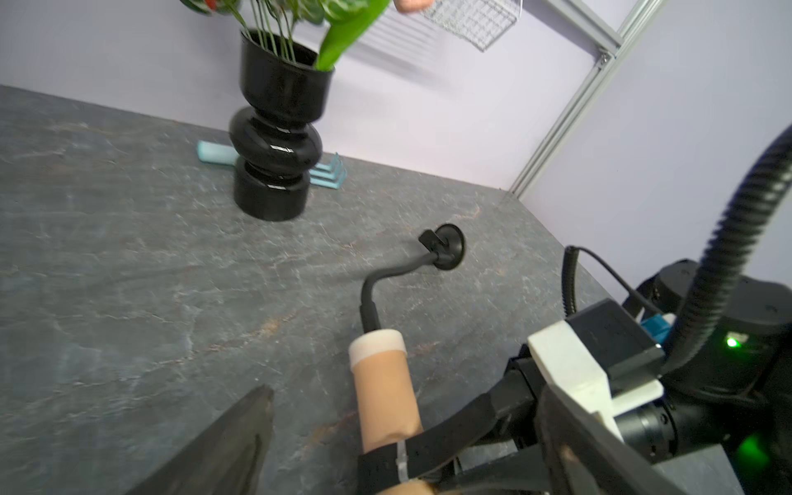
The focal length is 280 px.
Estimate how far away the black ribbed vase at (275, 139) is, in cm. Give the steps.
Real span ~ 17.5 cm
Edge pixels: (264, 219), (287, 61)
Span in the image = sqrt((287 - 264)**2 + (219 - 61)**2) = 160 px
Depth = focal length * real span / span in the image = 280 * 17.5 / 160 = 30.6 cm
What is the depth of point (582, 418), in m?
0.072
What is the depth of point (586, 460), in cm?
6.4
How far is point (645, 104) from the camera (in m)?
0.624
